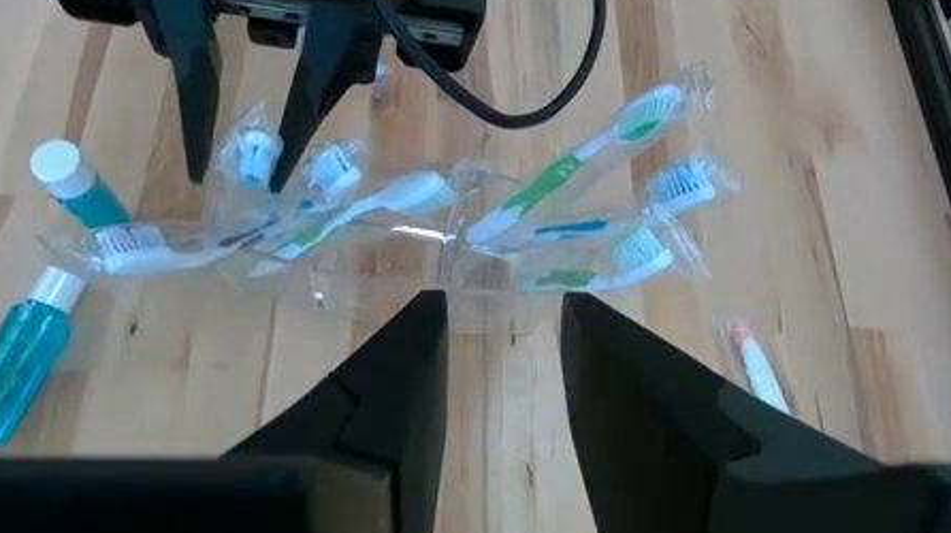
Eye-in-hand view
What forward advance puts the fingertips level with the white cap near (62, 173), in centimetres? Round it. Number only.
21
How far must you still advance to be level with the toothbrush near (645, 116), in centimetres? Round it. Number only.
16
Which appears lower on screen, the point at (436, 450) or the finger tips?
the point at (436, 450)
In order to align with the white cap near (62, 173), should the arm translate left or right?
left
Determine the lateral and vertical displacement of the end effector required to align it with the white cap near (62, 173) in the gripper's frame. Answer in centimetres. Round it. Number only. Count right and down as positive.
[-19, 5]
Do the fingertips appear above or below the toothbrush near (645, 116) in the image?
below
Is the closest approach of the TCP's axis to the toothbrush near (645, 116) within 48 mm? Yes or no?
no
